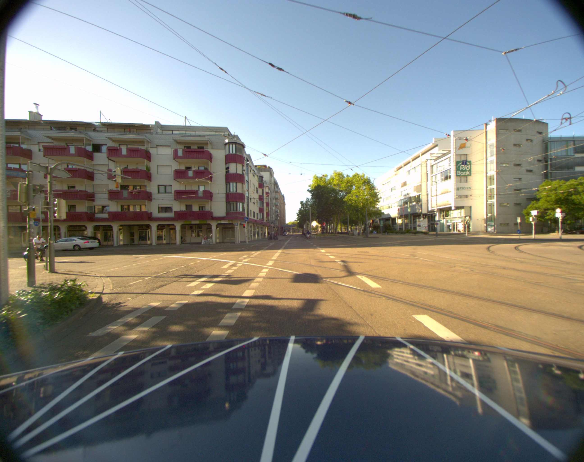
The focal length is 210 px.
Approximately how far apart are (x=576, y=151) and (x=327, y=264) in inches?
2860

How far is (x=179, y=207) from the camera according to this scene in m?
29.1

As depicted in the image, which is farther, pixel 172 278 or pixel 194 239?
pixel 194 239

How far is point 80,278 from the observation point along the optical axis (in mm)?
8451

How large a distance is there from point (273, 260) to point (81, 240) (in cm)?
2478

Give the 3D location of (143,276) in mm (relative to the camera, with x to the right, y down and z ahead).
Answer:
(-6252, 1807, 8546)

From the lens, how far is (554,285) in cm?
603

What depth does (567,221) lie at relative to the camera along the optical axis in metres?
40.5

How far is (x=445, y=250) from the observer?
1602 centimetres

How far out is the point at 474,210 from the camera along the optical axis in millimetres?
49748

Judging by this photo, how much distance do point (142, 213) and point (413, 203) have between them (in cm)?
7421

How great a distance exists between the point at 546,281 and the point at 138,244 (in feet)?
132

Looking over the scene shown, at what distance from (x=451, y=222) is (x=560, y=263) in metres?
54.5

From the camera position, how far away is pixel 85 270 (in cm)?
1077

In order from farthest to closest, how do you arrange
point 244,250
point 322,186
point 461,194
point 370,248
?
point 322,186, point 461,194, point 370,248, point 244,250

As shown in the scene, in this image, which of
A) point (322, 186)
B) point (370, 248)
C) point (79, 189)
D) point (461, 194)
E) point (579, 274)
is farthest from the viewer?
point (322, 186)

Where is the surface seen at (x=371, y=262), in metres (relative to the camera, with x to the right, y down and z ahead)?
(4.32, 1.58, 11.28)

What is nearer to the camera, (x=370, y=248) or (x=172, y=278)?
(x=172, y=278)

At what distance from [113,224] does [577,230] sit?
269ft

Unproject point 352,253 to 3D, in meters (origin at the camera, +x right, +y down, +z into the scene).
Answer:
(4.56, 1.53, 15.67)

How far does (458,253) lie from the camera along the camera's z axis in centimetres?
1415

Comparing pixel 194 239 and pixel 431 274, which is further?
pixel 194 239

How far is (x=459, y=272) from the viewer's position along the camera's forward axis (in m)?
8.19
